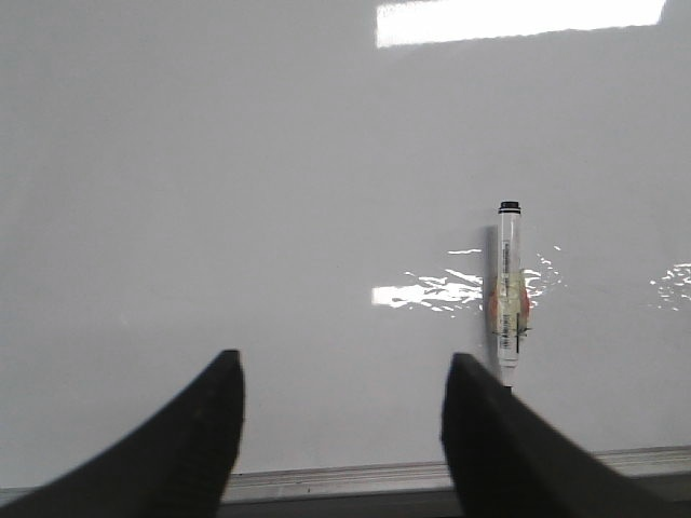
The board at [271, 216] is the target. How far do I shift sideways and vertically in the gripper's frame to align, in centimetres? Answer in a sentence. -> The gripper should go 5.2 centimeters to the left and 5.5 centimeters down.
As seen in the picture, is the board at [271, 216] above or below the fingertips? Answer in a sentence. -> In the picture, the board at [271, 216] is above the fingertips.
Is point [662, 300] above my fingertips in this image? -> Yes.
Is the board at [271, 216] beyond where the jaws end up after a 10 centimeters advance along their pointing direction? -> yes
